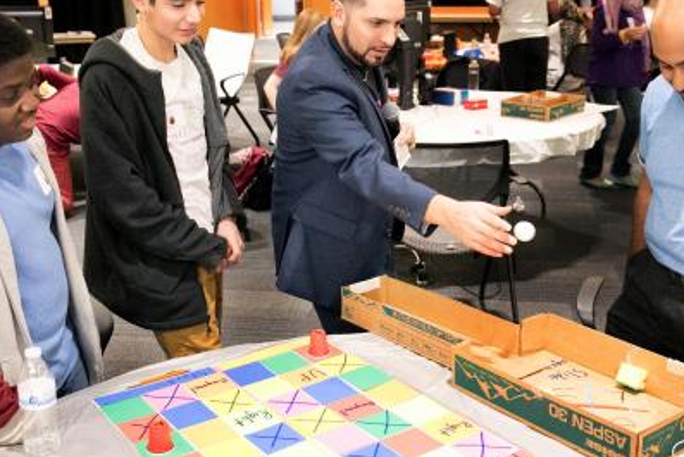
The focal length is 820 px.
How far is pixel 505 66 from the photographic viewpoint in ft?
24.0

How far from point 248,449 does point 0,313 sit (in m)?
0.56

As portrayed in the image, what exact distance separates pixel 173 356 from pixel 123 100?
2.55 ft

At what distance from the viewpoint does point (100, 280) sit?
2.32 meters

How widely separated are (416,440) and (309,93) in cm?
94

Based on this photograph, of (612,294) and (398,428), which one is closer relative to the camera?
(398,428)

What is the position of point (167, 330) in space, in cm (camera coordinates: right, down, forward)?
(-49, 28, 232)

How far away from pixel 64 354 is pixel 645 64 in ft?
16.6

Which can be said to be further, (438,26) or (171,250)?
(438,26)

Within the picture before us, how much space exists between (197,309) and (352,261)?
466 millimetres

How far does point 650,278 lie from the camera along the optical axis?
7.23 feet

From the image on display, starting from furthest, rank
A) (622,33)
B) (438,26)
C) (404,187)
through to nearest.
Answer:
(438,26)
(622,33)
(404,187)

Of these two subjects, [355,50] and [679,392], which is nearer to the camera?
[679,392]

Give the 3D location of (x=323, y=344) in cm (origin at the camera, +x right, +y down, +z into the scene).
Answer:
(-4, 26, 187)

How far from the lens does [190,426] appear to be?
1583 millimetres

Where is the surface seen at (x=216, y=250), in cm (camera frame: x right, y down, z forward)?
(-35, 6, 229)

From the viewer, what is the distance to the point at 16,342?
166 cm

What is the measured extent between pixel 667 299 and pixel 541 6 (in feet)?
17.6

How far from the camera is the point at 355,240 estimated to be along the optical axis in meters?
2.21

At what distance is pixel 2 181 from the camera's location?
1687 mm

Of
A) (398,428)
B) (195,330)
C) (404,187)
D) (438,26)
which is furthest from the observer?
(438,26)

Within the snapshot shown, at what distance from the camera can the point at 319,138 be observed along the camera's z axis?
6.81ft

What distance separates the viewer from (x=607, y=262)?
476cm
